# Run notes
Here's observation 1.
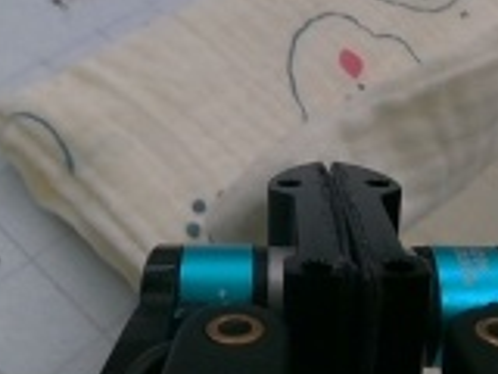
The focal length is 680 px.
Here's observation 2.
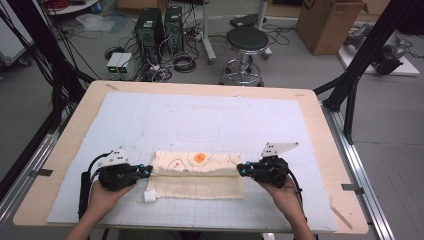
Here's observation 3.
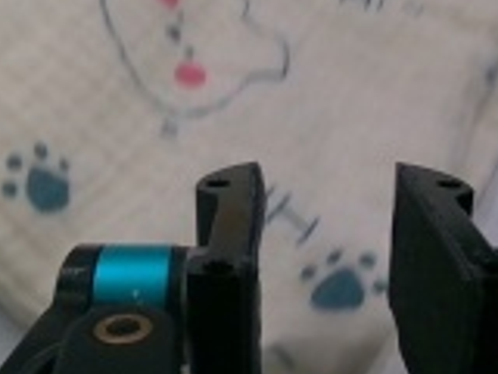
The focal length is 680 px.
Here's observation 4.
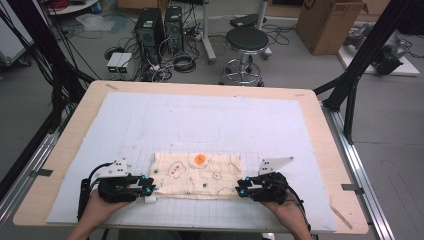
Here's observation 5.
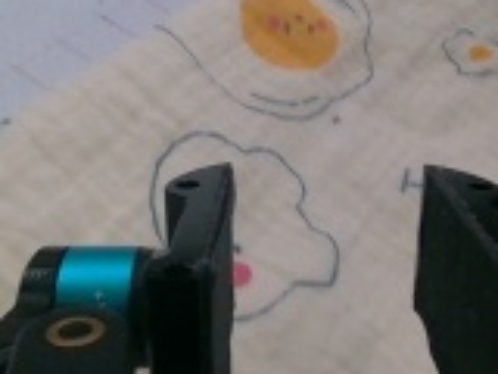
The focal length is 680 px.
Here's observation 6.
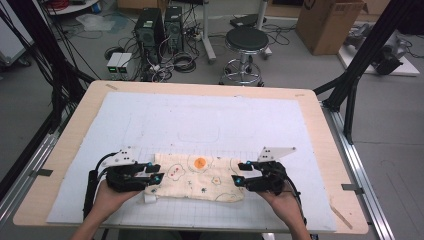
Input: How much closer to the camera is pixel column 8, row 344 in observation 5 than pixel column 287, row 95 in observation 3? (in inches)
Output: 4.2 inches
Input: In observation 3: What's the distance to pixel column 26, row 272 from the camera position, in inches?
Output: around 5.2 inches
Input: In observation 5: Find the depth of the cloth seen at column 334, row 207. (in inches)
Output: around 7.8 inches
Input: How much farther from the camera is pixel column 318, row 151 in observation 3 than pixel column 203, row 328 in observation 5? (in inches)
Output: 3.8 inches
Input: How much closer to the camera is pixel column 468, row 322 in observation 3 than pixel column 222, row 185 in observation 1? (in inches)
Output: 3.6 inches
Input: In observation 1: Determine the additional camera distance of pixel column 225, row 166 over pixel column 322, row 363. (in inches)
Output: around 3.3 inches
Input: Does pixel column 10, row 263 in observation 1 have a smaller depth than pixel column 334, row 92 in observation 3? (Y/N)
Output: Y
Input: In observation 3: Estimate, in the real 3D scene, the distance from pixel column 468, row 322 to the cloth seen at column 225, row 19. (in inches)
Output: around 5.6 inches
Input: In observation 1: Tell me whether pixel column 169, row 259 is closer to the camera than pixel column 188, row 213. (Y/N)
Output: Y
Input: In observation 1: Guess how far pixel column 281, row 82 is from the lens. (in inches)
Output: around 7.5 inches
